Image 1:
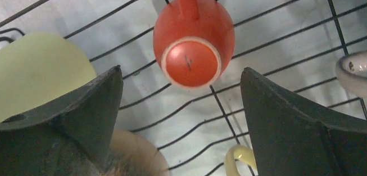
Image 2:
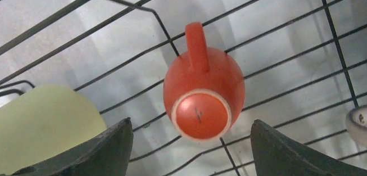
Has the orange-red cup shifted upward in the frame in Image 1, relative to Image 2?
yes
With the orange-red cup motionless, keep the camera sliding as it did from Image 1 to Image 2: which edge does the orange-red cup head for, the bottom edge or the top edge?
the bottom edge
